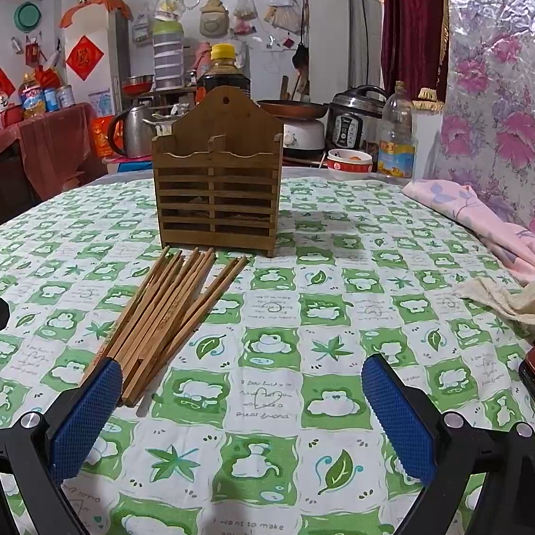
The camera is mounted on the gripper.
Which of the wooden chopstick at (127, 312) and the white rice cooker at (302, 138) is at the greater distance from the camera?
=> The white rice cooker
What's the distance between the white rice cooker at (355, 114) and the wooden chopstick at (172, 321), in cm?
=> Approximately 89.9 cm
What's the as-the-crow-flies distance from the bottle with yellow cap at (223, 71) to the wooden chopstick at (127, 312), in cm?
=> Approximately 32.0 cm
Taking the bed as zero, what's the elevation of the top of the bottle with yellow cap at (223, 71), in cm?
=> Approximately 25.6 cm
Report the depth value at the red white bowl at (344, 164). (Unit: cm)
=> Approximately 64.7 cm
